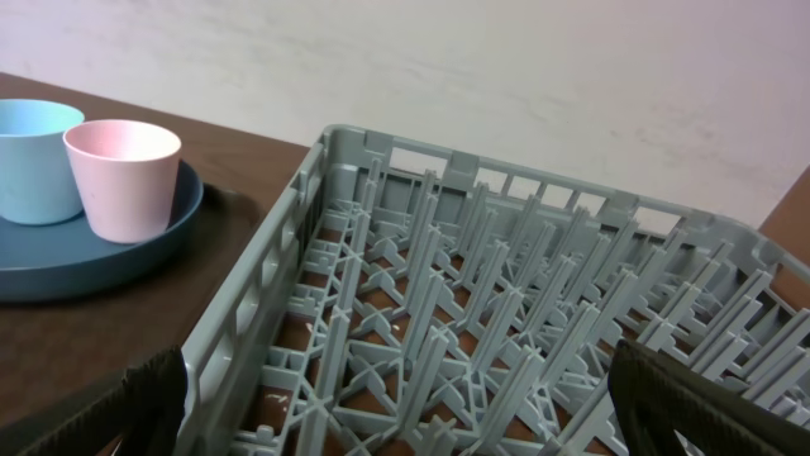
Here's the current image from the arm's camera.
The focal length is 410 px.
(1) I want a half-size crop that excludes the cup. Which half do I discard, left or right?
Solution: Left
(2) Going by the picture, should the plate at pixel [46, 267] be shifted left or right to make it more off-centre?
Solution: Left
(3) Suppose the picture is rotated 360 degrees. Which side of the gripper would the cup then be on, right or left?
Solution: Left
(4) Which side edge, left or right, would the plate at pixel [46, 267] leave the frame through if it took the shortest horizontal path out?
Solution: Left
